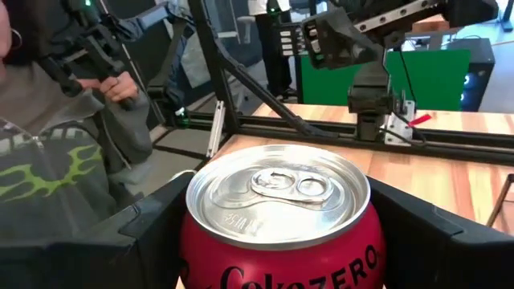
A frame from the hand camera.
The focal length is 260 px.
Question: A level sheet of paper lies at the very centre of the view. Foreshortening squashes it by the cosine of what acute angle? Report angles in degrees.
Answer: About 56°.

